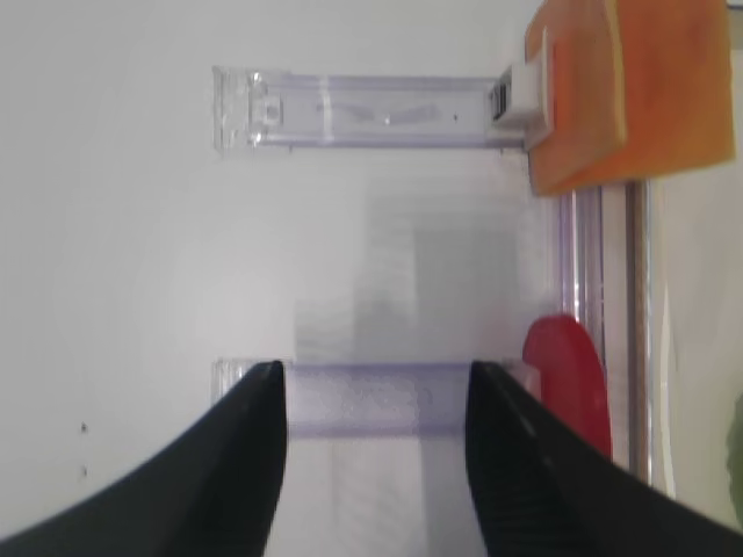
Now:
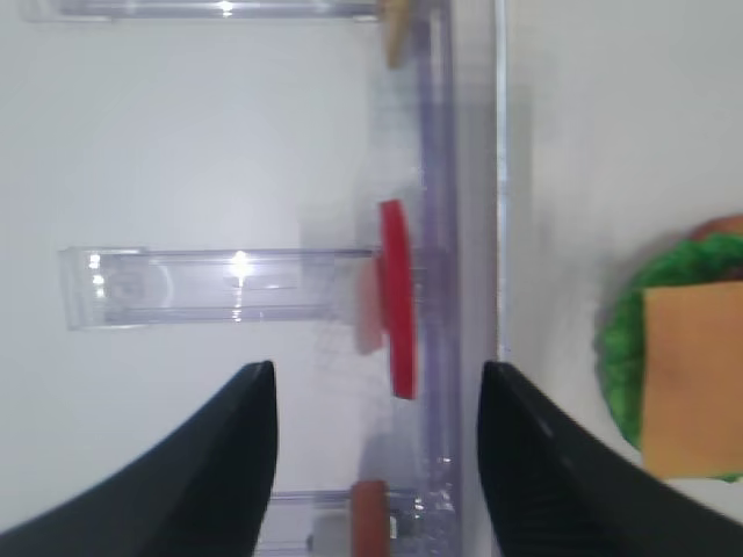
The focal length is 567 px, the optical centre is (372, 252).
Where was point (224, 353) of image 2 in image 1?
[354, 458]
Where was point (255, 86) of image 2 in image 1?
[393, 198]
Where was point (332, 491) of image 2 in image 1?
out of view
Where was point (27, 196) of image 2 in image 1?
[174, 300]
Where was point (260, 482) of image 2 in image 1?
on the gripper
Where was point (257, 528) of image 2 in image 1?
on the gripper
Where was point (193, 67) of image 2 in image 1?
[337, 182]
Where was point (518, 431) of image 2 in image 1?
on the gripper
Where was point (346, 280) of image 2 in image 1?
hidden
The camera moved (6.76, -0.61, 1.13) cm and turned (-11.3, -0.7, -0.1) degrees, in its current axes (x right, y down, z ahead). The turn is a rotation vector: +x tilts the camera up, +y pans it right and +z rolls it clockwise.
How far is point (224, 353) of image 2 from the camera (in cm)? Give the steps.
Same point in image 1: (354, 458)
Lens distortion: small
With the camera's turn undone = (354, 458) rotated by (11.3, 0.7, 0.1) degrees = (361, 338)
Disparity in x = 361 - 224 = 137 px
Pixels from centre = 361 - 372 = -11 px
Depth = (focal length * move right - pixels from centre * move ahead) / disparity = (567 * 6.76 - (-11) * 1.13) / 137 = (3832.92 - (-12.43)) / 137 = 3845.35 / 137 = 28.1 cm
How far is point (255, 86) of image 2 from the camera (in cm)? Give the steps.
Same point in image 1: (393, 198)
Lens distortion: small
With the camera's turn undone = (393, 198) rotated by (11.3, 0.7, 0.1) degrees = (401, 81)
Disparity in x = 401 - 255 = 146 px
Pixels from centre = 401 - 372 = 29 px
Depth = (focal length * move right - pixels from centre * move ahead) / disparity = (567 * 6.76 - 29 * 1.13) / 146 = (3832.92 - 32.77) / 146 = 3800.15 / 146 = 26.0 cm
